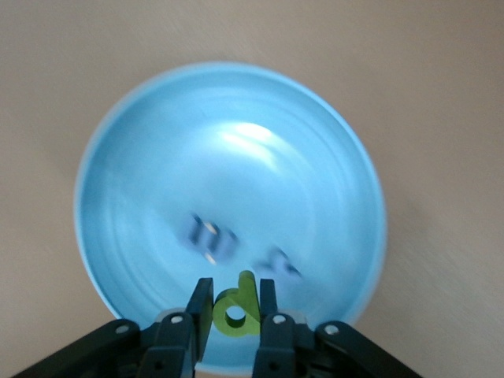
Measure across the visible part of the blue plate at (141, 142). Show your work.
Actual span ≈ 19.4 cm
Edges: (75, 195), (381, 193)
Span in the image = √((381 − 75)² + (195 − 193)²) = 306 px
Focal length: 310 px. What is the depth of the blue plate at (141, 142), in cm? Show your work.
Depth = focal length × actual span / span in the image = 310 × 19.4 / 306 = 19.7 cm
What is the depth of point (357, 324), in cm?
21.5
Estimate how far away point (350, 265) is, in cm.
19.5
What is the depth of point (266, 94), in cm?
18.9
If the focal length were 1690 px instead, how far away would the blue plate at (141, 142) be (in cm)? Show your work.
Depth = focal length × actual span / span in the image = 1690 × 19.4 / 306 = 107.1 cm
